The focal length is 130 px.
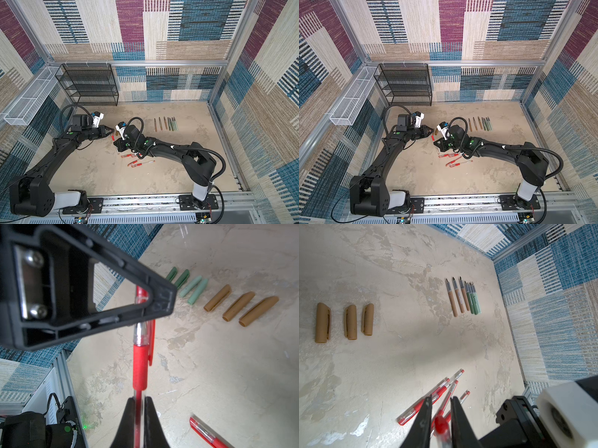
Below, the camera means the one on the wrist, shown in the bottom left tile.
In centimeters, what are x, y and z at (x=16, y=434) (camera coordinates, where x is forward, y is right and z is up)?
(21.2, -24.3, -16.8)

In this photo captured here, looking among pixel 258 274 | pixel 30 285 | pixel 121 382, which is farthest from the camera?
pixel 121 382

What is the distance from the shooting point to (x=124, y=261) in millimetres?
61

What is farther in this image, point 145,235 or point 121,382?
point 145,235

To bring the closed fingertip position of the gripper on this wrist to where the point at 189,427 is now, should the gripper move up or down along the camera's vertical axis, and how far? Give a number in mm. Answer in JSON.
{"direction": "down", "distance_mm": 88}

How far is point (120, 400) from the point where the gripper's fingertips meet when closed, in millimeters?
223

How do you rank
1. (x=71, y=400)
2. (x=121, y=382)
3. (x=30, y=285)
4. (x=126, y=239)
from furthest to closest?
(x=126, y=239) → (x=71, y=400) → (x=121, y=382) → (x=30, y=285)

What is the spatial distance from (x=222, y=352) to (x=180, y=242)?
327mm

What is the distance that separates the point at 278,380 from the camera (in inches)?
7.22

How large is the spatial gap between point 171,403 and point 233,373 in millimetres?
111

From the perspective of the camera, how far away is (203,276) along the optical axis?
0.984 feet

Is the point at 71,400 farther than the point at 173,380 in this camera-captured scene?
Yes

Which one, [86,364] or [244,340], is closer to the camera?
[244,340]

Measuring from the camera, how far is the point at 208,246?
32.4 cm

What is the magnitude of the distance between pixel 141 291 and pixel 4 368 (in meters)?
0.634

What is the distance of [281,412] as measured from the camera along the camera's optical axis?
0.565ft

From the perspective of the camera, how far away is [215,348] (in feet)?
0.767

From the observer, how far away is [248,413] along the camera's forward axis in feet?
0.608

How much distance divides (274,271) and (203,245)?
0.170 meters

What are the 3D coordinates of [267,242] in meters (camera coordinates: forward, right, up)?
(0.257, 0.222, 0.166)

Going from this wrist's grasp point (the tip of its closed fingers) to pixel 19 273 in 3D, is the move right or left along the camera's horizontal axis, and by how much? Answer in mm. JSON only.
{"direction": "left", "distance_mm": 44}

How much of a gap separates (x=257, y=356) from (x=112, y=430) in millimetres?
301

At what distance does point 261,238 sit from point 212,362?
0.252 m

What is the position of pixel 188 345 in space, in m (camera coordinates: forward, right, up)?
(0.260, 0.076, -0.017)

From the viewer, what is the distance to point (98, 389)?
333 mm

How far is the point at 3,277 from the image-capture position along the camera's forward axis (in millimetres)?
45

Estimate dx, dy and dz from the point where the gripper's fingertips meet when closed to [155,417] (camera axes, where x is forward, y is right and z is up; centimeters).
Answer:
(-2.0, 1.2, 0.5)
